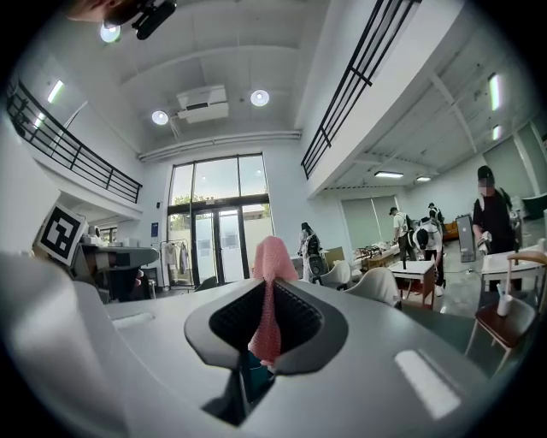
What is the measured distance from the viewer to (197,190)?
3.90 meters

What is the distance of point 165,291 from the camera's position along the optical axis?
280.7cm

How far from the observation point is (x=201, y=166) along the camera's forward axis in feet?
13.53

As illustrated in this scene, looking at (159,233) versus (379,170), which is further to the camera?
(159,233)

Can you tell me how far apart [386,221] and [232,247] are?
5544 mm

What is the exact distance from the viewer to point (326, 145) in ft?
8.66

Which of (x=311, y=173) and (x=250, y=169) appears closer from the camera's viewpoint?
(x=311, y=173)

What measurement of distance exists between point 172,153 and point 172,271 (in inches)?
152.80

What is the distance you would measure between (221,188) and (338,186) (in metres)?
3.66

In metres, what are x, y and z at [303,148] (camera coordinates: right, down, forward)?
(1.073, -2.190, 3.929)

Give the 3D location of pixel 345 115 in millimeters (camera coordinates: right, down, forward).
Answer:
(1345, -1805, 1807)

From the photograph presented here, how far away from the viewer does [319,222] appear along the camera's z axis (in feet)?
11.98

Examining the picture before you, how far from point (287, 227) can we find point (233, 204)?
173.8cm

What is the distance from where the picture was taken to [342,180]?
3352 millimetres

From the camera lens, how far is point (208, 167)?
13.563ft

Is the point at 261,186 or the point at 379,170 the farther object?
the point at 261,186

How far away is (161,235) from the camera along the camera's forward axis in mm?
3208

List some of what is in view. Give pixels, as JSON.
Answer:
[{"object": "cloth", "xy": [271, 281]}]
